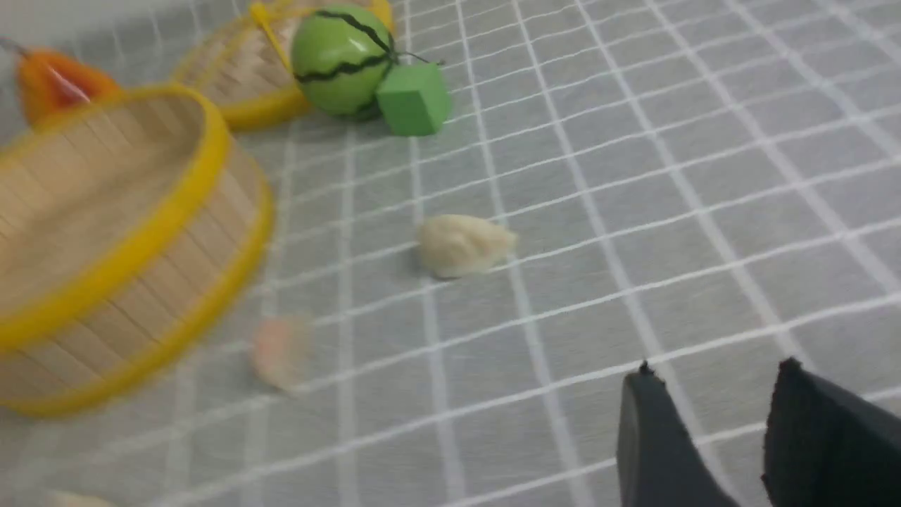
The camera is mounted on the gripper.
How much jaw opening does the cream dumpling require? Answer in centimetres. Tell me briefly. Width-wise, the cream dumpling comes in at 3.1cm.
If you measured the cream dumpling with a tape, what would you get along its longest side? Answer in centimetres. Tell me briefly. The length of the cream dumpling is about 5.2cm.
